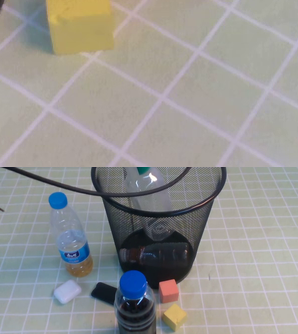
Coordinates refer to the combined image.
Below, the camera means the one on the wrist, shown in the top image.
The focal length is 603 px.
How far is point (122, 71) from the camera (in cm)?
35.8
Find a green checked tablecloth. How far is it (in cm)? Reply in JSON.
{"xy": [289, 94], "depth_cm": 36.0}
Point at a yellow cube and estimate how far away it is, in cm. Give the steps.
Position in the image: (78, 6)
Edges: (47, 13), (110, 6)
Apparent size = sqrt((110 - 47)**2 + (13 - 6)**2) = 63 px
Physical size ~ 3.5 cm
Depth = focal length * physical size / apparent size = 603 * 3.5 / 63 = 33.5 cm
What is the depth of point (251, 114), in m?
0.350
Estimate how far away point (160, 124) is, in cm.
34.0
